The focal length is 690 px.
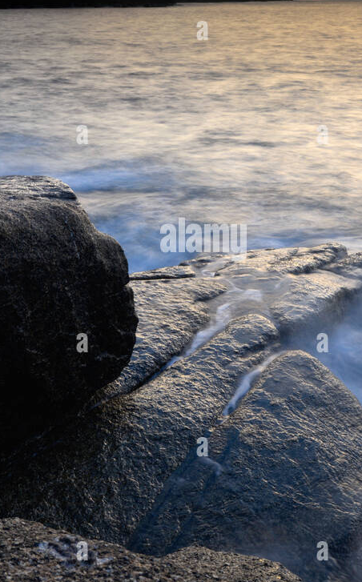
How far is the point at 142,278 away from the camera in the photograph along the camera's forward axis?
5.54 meters

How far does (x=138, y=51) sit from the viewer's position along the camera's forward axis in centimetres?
3628

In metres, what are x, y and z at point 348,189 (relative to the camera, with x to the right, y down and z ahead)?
(2.68, -1.63, 10.97)

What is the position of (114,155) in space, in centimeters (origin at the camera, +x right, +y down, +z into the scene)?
(-126, -259, 1321)

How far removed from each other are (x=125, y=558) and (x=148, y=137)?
524 inches

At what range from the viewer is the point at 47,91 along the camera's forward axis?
21710mm

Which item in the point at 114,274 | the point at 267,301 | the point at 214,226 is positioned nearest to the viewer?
the point at 114,274

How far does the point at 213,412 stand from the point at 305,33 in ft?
193

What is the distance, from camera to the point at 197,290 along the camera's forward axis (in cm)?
517

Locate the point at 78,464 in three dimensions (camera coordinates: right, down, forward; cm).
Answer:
(-48, 81, 328)

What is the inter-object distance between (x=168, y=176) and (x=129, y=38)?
119ft

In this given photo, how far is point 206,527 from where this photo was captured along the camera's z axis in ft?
10.3

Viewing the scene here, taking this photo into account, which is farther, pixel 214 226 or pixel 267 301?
pixel 214 226

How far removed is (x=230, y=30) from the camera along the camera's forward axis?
6027 centimetres

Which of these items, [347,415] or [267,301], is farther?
[267,301]

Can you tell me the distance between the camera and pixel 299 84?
80.5 feet

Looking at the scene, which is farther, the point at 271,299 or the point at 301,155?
the point at 301,155

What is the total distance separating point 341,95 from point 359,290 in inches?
685

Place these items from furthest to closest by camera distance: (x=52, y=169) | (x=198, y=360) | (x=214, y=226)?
(x=52, y=169) → (x=214, y=226) → (x=198, y=360)

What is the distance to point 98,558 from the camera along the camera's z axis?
2.29 metres

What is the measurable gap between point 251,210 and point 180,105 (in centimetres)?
1047

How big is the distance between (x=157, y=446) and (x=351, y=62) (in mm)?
32717

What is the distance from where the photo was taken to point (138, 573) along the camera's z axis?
2.26 metres
